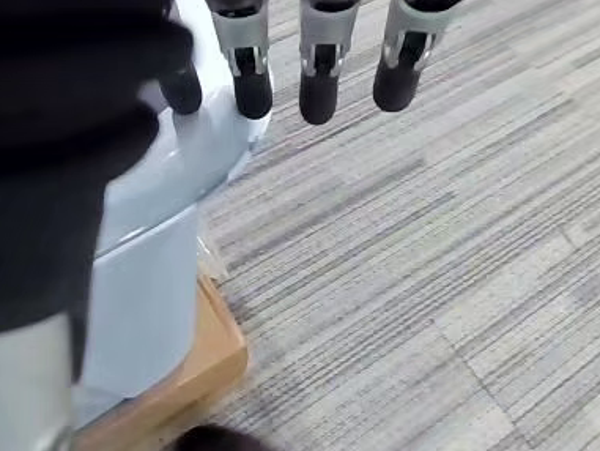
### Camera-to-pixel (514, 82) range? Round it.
86 centimeters.

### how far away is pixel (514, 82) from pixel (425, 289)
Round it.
40 centimeters.

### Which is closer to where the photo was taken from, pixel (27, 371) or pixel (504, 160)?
Pixel (27, 371).

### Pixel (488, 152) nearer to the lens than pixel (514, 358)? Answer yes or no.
No.

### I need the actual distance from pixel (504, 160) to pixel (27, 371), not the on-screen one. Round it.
81 centimeters.

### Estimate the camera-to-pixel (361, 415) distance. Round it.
63 centimeters.

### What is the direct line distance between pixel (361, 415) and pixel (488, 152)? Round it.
44 centimeters.

